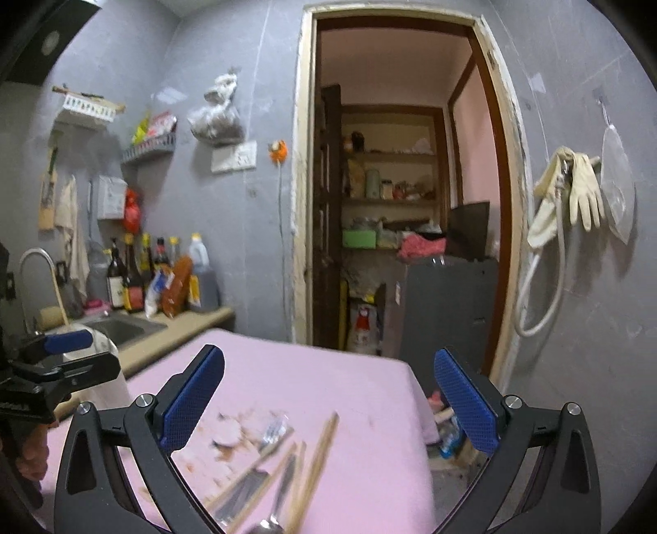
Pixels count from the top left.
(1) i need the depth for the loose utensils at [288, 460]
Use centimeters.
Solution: 23.3 cm
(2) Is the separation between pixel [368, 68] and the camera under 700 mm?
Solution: No
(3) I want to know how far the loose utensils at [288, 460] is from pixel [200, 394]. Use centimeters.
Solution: 23.1 cm
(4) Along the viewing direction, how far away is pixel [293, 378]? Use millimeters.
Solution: 414 mm
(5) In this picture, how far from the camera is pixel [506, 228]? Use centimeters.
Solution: 69.2 cm
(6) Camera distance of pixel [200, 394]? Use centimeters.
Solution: 7.8 cm
